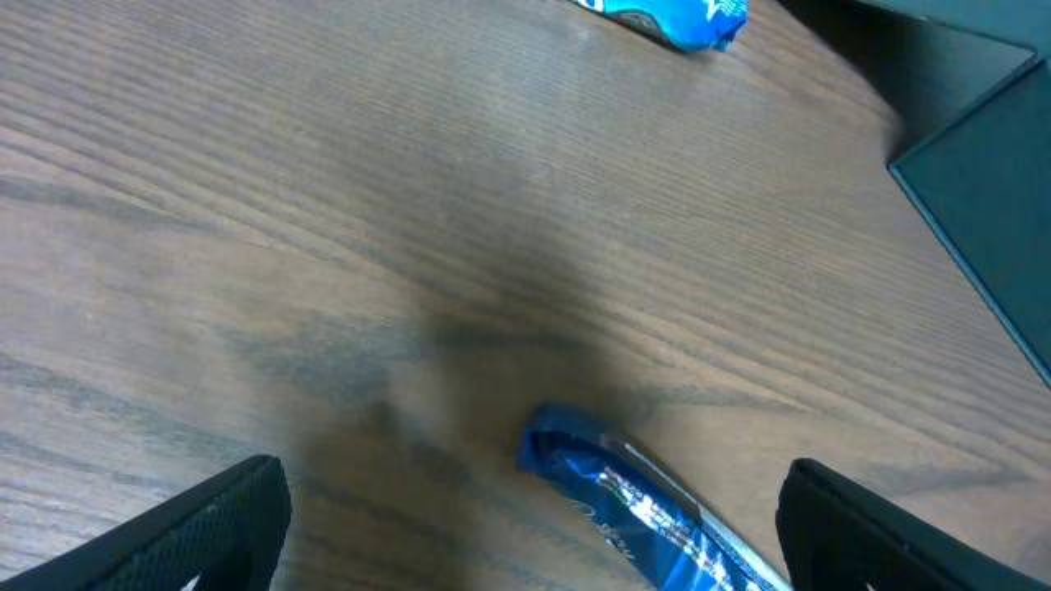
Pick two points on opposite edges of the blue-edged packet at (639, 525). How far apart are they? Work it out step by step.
True size ≈ 3.2 cm
Opposite edges: (617, 551), (676, 484)
Size in pixels = √((676 - 617)² + (551 - 484)²) = 89 px
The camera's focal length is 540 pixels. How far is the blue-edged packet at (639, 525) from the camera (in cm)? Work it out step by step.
Distance = focal length · true size / size in pixels = 540 · 3.2 / 89 = 19.4 cm
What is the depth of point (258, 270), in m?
0.197
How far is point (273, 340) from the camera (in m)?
0.189
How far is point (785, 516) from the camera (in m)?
0.093
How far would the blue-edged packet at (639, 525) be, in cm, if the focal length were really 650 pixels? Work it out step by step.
Distance = focal length · true size / size in pixels = 650 · 3.2 / 89 = 23.4 cm
